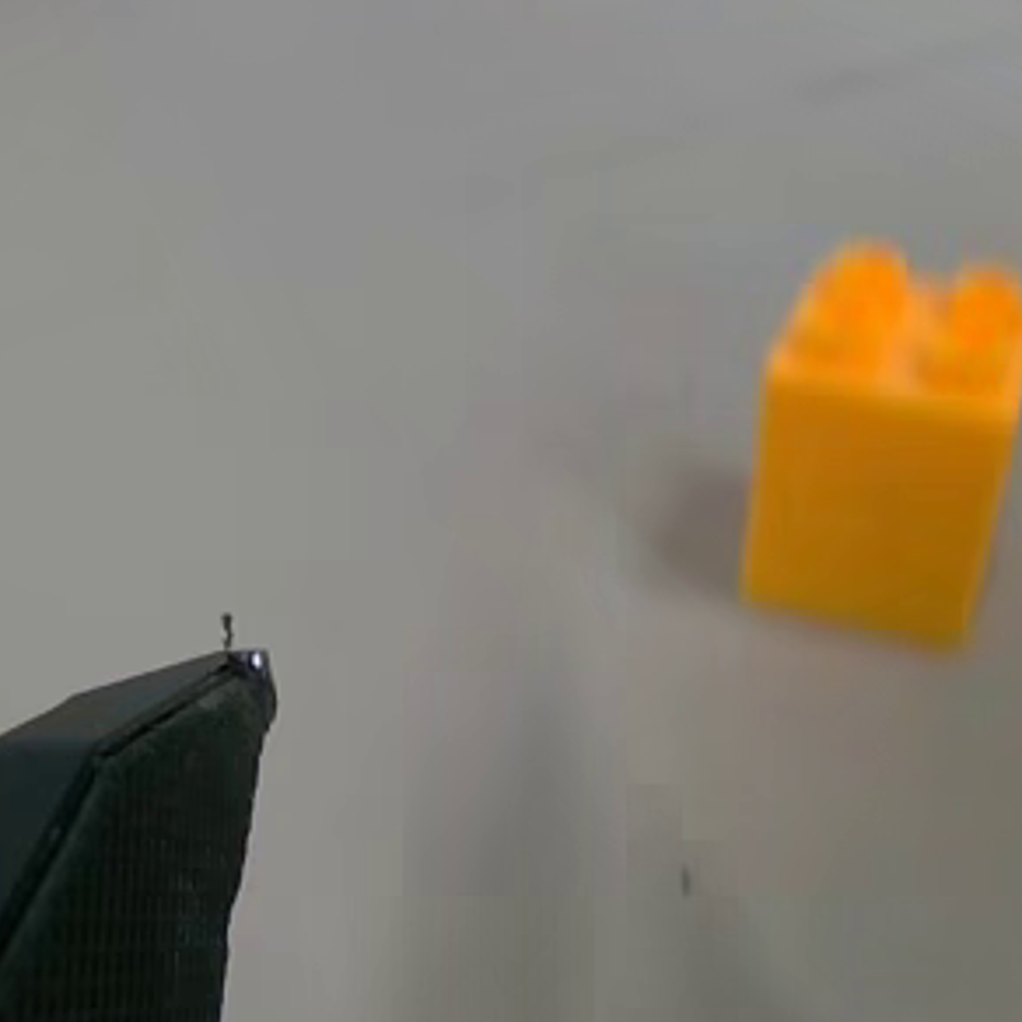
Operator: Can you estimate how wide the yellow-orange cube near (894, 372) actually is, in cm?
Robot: 3.1 centimetres.
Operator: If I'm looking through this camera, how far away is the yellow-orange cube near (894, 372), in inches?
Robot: 7.0 inches.
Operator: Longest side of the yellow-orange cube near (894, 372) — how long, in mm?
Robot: 48 millimetres.
